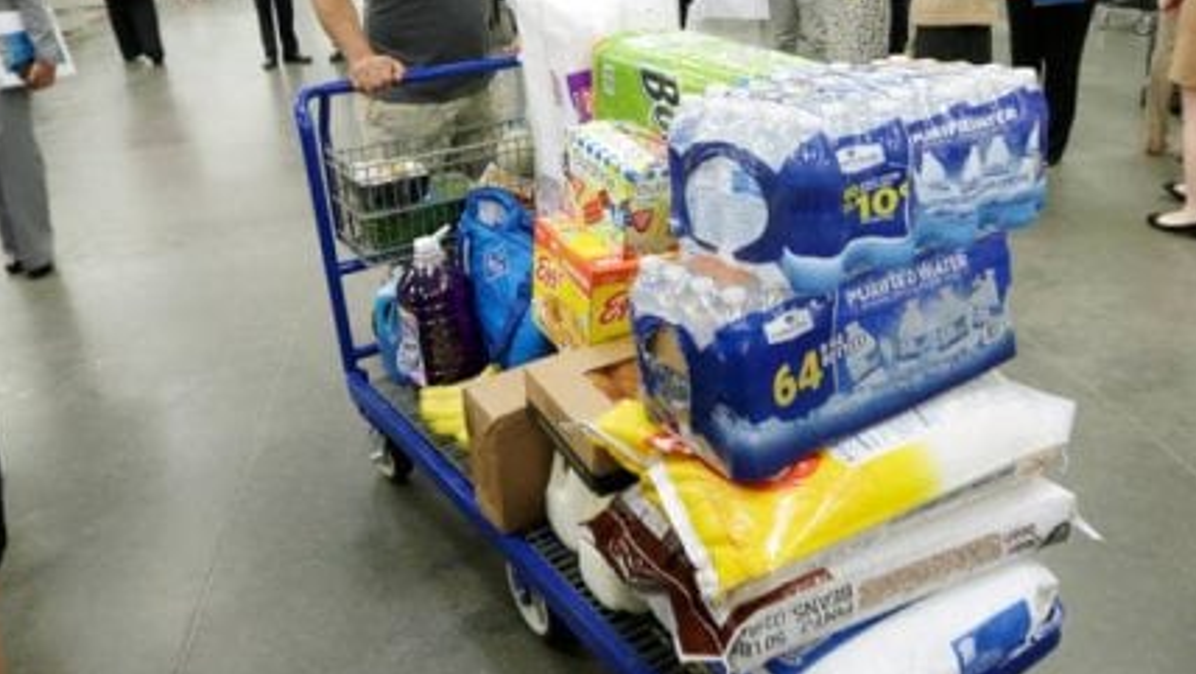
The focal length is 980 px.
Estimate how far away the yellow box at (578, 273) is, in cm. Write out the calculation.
Opposite edges: (563, 214), (563, 350)
True size: about 23.4 cm
Apparent size = 350 - 214 = 136 px
Depth = focal length * true size / apparent size = 980 * 23.4 / 136 = 168.6 cm
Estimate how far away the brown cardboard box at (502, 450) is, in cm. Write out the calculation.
Opposite edges: (505, 370), (513, 533)
True size: about 29.5 cm
Apparent size = sqrt((513 - 505)^2 + (533 - 370)^2) = 163 px
Depth = focal length * true size / apparent size = 980 * 29.5 / 163 = 177.4 cm
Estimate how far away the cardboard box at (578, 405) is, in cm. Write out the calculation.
Opposite edges: (603, 344), (602, 491)
True size: about 23.6 cm
Apparent size = sqrt((603 - 602)^2 + (491 - 344)^2) = 147 px
Depth = focal length * true size / apparent size = 980 * 23.6 / 147 = 157.3 cm
